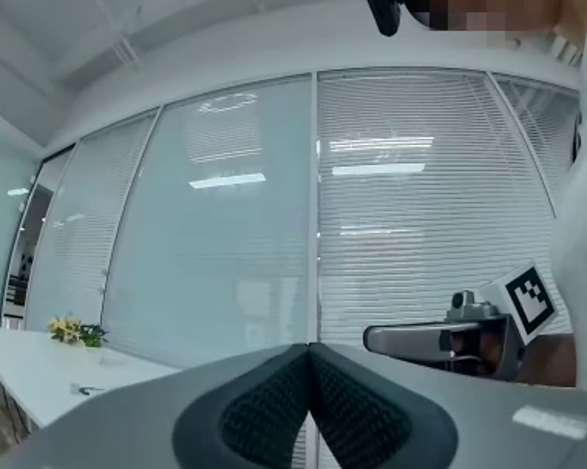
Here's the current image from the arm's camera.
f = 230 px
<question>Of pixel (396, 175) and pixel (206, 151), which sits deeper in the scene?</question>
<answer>Pixel (206, 151).</answer>
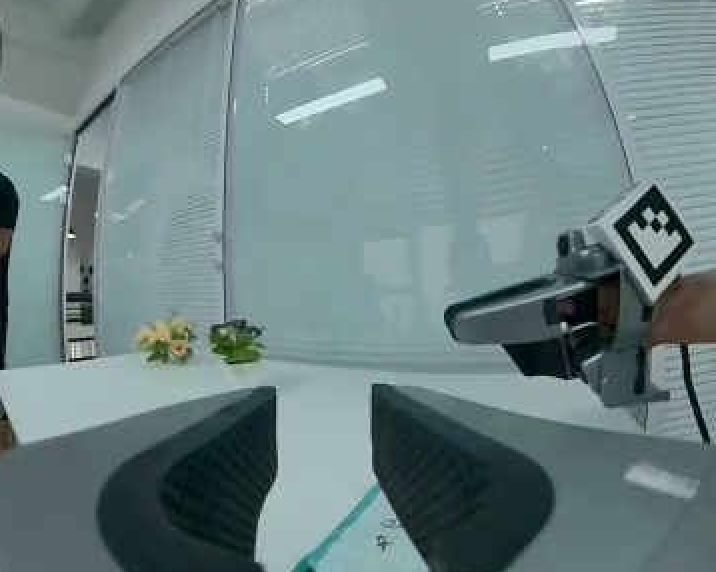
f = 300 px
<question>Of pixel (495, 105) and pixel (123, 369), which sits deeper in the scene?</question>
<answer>Pixel (123, 369).</answer>
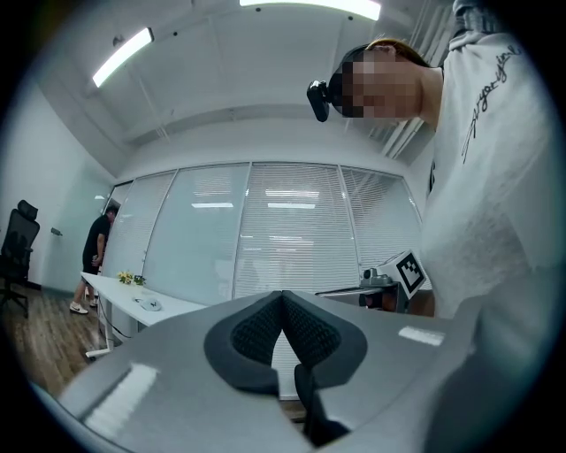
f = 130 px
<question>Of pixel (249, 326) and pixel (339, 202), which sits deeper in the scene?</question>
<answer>Pixel (339, 202).</answer>
